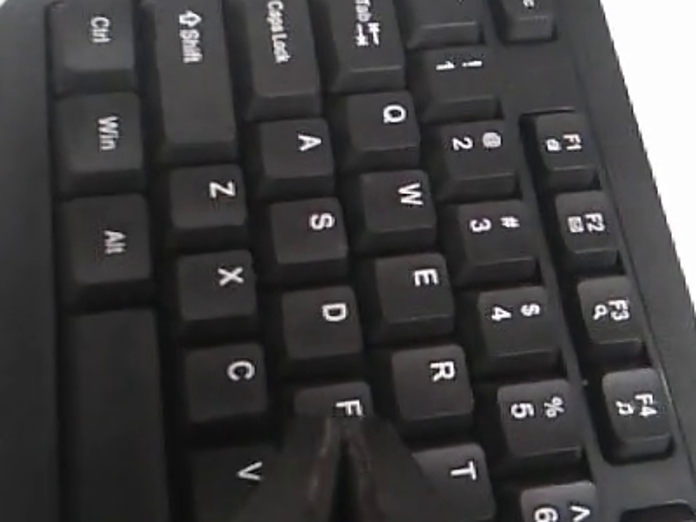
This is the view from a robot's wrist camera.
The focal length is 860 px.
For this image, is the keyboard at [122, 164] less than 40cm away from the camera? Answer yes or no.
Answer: Yes.
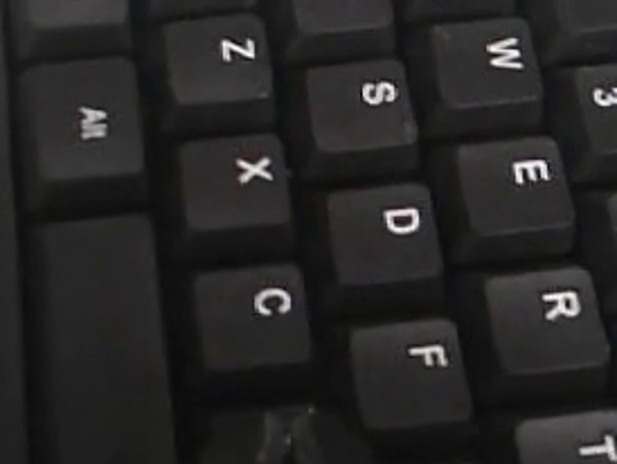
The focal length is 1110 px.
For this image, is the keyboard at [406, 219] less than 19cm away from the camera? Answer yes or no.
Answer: Yes.
